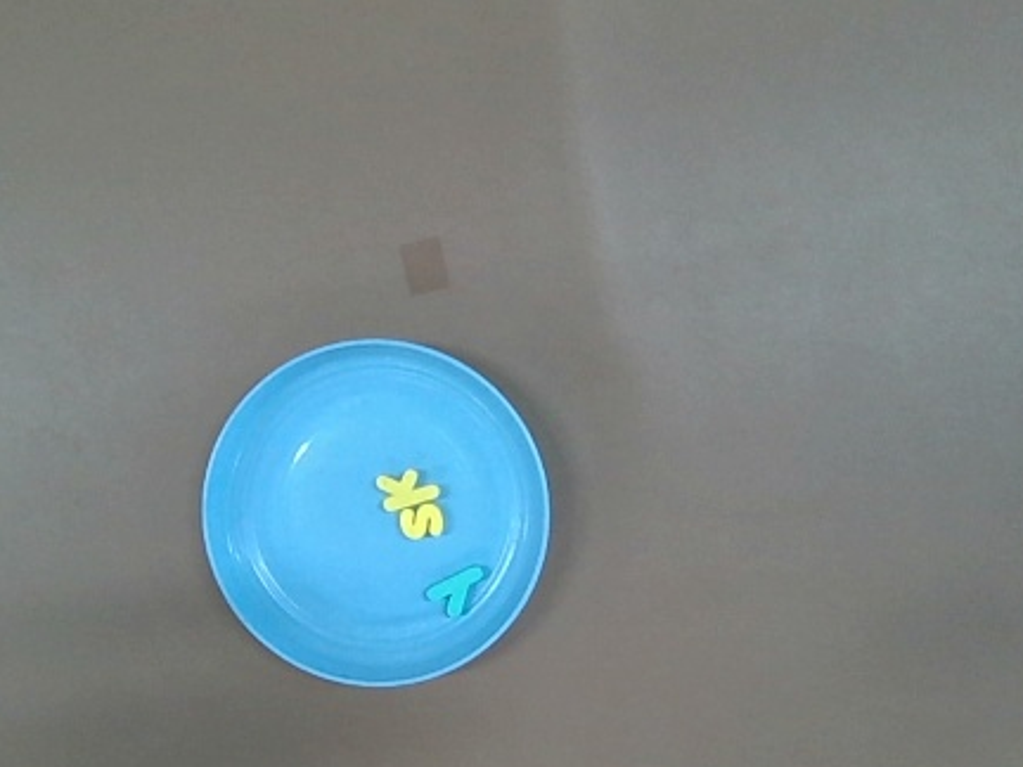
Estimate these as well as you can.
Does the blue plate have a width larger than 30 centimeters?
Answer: No.
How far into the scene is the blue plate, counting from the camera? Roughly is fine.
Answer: 54 centimeters.
